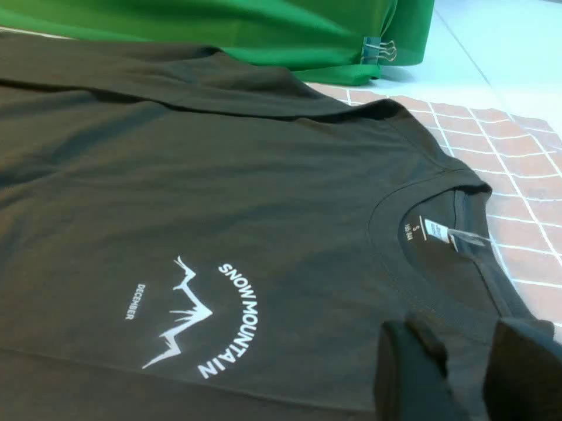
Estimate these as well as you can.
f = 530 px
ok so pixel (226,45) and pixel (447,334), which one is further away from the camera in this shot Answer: Pixel (226,45).
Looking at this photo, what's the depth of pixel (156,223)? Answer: About 16in.
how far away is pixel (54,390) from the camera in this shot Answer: About 11in.
